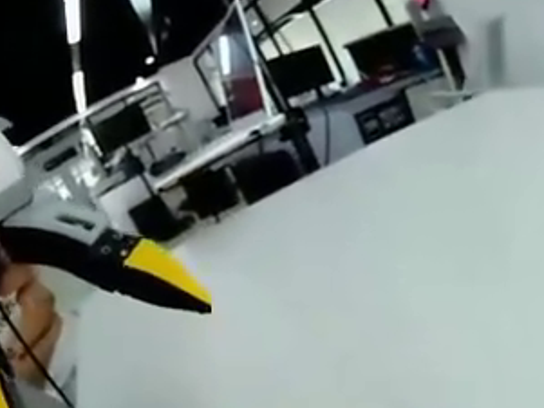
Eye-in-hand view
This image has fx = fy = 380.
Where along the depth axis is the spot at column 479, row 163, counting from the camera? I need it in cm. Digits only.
45.7
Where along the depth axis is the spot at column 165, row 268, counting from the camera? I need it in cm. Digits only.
17.4
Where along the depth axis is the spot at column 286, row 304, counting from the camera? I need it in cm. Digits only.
30.9
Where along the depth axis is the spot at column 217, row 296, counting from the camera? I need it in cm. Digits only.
37.0
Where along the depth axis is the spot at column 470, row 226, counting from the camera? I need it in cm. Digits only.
31.7
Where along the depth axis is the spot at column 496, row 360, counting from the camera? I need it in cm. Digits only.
17.1
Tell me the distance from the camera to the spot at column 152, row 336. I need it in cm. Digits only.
34.0
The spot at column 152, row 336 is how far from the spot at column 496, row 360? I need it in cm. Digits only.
29.9
